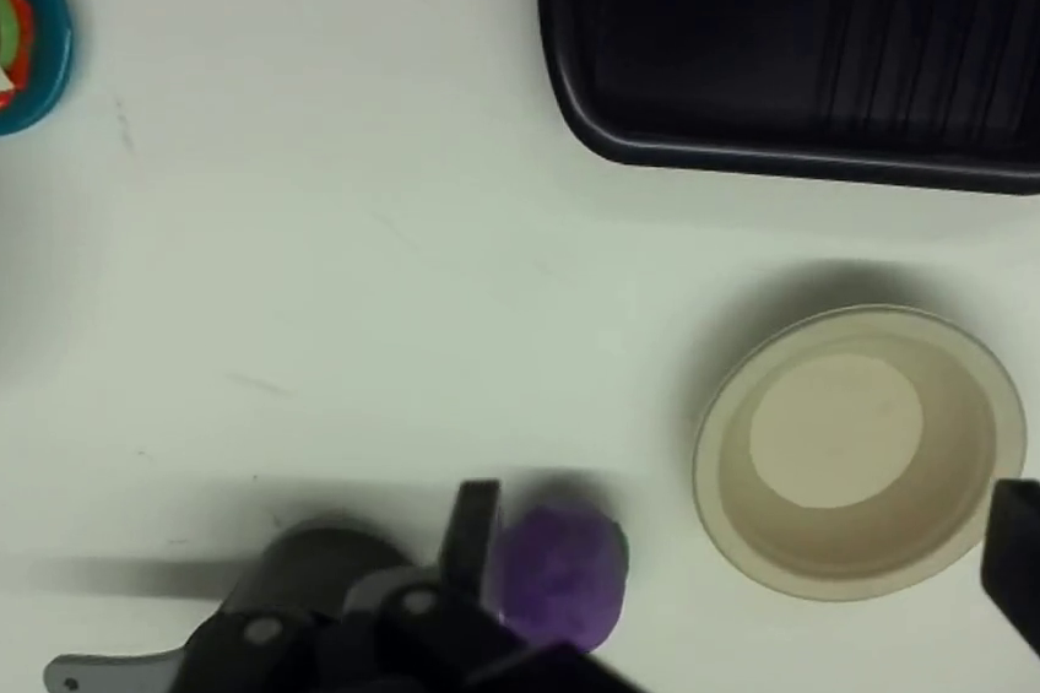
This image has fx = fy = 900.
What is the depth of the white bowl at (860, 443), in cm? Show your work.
Physical span ≈ 15.4 cm
Edge pixels: (778, 590), (935, 317)
Span in pixels = √((935 − 778)² + (590 − 317)²) = 315 px
Distance = focal length × physical span / span in pixels = 900 × 15.4 / 315 = 44.0 cm
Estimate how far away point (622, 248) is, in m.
0.422
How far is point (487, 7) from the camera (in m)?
0.380
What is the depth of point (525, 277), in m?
0.428
